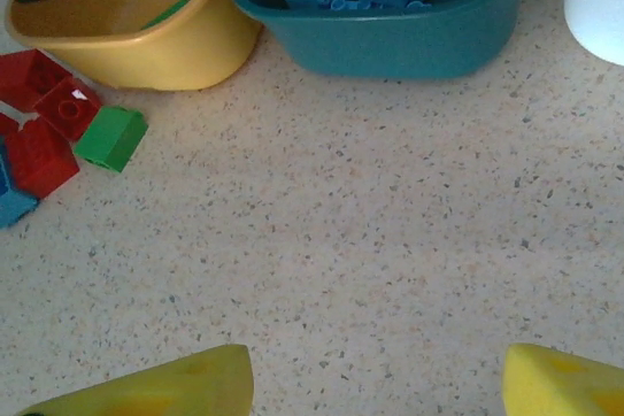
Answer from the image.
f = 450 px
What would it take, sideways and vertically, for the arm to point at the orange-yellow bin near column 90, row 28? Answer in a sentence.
Move 0.213m left and 0.040m up to align with the orange-yellow bin.
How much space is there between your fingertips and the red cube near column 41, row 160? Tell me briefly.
About 0.304m from the red cube near column 41, row 160.
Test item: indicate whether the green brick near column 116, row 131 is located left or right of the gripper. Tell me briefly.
Left, I think.
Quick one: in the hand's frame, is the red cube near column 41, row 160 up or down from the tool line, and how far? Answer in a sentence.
The up/down offset of the red cube near column 41, row 160 from the tool axis, in gripper coordinates, is 0.035m down.
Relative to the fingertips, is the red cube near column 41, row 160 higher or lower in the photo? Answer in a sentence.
In the photo, the red cube near column 41, row 160 appears higher than the fingertips.
